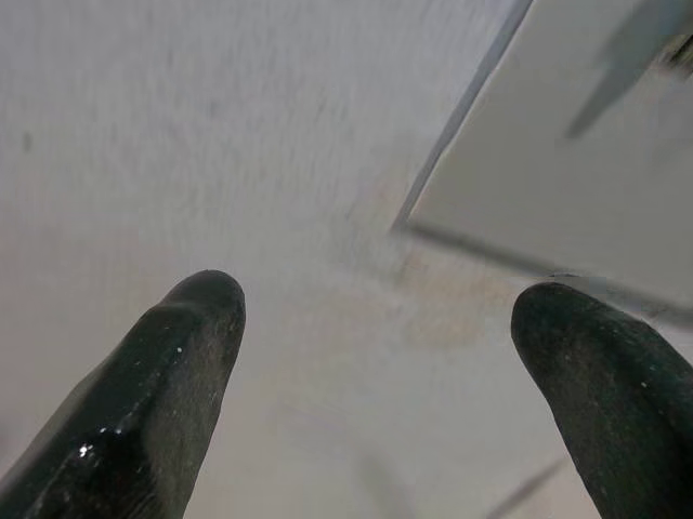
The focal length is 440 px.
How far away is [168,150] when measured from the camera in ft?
0.423

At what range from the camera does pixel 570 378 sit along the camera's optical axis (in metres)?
0.081

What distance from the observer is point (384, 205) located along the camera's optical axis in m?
0.150

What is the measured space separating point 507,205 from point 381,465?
0.172m

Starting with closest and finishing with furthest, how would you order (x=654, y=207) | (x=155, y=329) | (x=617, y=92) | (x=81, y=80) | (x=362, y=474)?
1. (x=155, y=329)
2. (x=81, y=80)
3. (x=617, y=92)
4. (x=654, y=207)
5. (x=362, y=474)

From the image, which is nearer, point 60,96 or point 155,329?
point 155,329

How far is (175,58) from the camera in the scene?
0.114 meters

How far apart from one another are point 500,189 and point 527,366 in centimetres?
7.2

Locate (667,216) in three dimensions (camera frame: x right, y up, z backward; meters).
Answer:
(0.124, 0.016, -0.169)

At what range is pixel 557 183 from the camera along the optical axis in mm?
152

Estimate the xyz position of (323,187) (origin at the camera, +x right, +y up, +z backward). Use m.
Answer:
(-0.008, 0.023, -0.143)

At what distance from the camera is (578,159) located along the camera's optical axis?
0.484ft

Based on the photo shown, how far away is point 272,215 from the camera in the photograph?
14.7 centimetres

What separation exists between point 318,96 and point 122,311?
107mm

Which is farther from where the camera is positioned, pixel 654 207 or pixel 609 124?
pixel 654 207

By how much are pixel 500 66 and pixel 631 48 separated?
0.128 ft

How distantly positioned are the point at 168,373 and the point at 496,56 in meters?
0.118

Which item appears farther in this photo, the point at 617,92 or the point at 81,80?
the point at 617,92

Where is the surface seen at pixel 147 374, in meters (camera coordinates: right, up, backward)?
(-0.028, -0.016, -0.062)

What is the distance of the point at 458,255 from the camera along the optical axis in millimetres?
168

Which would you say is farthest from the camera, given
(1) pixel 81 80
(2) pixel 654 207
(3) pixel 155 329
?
(2) pixel 654 207

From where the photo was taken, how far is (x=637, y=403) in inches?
2.51

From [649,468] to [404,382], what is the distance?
0.504ft
